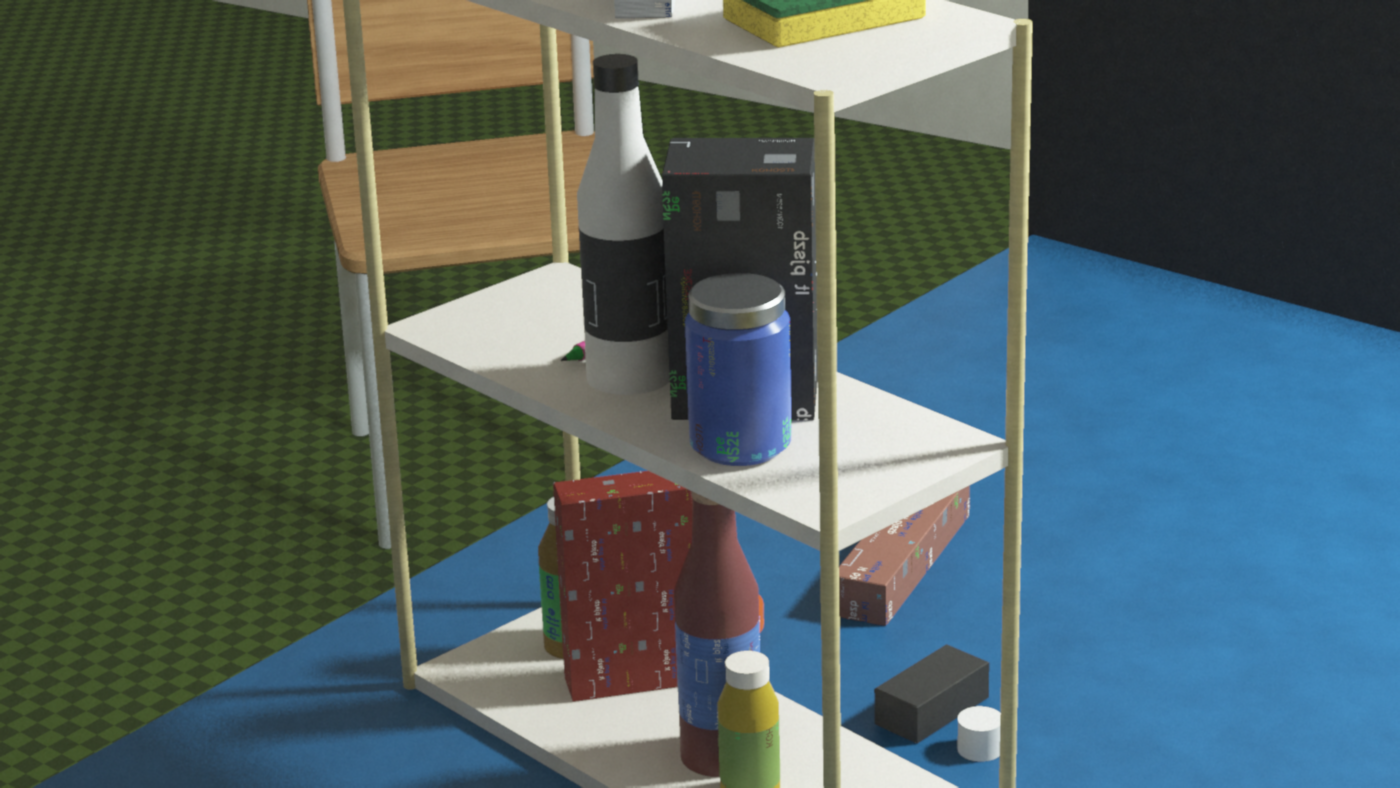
Q: What depth would a depth sensor at the camera report for the jar seen at (x=738, y=369)?
a. 0.4m
b. 0.9m
c. 1.8m
d. 0.2m
A: c
Q: What depth would a depth sensor at the camera report for the cap seen at (x=979, y=734)?
a. 1.0m
b. 2.0m
A: b
Q: What depth would a depth sensor at the camera report for the box seen at (x=742, y=232)?
a. 1.8m
b. 1.0m
c. 5.9m
d. 3.3m
A: a
Q: What depth would a depth sensor at the camera report for the spot at (x=701, y=417)?
a. 1.2m
b. 2.8m
c. 1.8m
A: c
